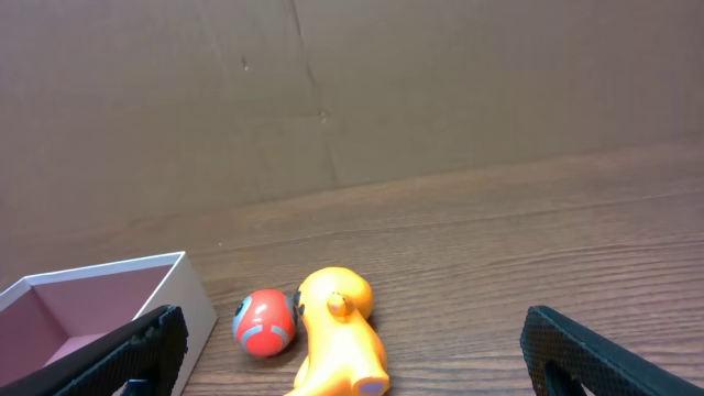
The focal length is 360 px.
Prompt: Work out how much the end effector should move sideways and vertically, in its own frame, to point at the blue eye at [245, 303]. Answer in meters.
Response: 0.094 m to the left, 0.150 m down

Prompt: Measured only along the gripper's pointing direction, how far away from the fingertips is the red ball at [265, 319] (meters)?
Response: 0.165 m

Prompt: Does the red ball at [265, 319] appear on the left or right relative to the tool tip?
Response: left

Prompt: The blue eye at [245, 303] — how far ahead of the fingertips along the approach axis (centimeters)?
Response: 18.1 cm

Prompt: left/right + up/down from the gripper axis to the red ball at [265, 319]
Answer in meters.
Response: 0.073 m to the left, 0.155 m down

